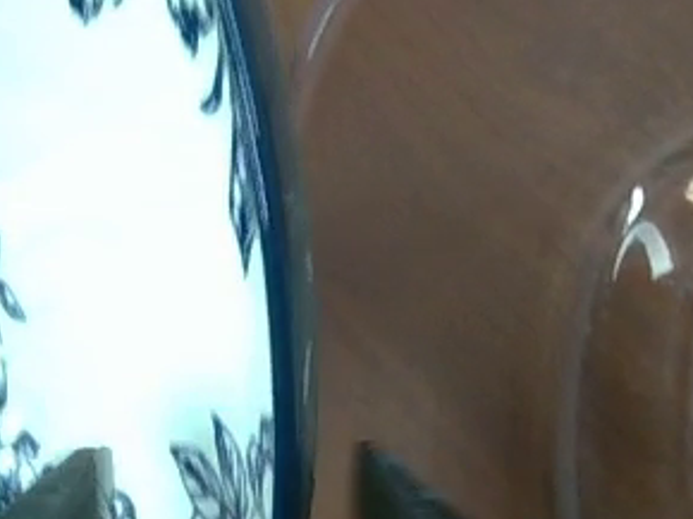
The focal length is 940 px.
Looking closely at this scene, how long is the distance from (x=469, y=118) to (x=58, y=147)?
0.248 metres

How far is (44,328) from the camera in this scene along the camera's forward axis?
202mm

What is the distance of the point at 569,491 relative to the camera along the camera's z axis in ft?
1.123

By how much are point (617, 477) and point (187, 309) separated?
23.6cm

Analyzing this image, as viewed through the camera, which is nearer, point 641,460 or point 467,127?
point 641,460

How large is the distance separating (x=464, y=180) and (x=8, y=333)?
0.738 ft

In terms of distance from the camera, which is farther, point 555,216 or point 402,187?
point 402,187

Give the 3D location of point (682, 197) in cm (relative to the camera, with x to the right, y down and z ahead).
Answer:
(11.7, -2.1, 34.9)

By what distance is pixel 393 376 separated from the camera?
392mm

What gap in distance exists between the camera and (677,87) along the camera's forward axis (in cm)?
36.1

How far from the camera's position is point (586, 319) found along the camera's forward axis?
35.6cm

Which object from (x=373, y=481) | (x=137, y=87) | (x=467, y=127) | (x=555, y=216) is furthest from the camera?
(x=467, y=127)

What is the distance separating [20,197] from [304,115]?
260 millimetres

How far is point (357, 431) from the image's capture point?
393 millimetres

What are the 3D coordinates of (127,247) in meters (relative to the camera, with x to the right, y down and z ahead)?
(-0.038, -0.002, 0.163)

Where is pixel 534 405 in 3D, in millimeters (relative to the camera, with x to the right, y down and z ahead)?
(69, 55, 358)

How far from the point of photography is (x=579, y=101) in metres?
0.380

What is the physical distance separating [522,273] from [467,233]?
0.099 ft

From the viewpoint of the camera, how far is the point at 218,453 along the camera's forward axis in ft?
0.452

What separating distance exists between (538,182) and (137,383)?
0.805 ft

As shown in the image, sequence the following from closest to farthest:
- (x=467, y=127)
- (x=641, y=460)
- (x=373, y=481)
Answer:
1. (x=373, y=481)
2. (x=641, y=460)
3. (x=467, y=127)

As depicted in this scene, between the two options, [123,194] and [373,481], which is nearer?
[373,481]

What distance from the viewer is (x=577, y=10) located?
39.1 centimetres
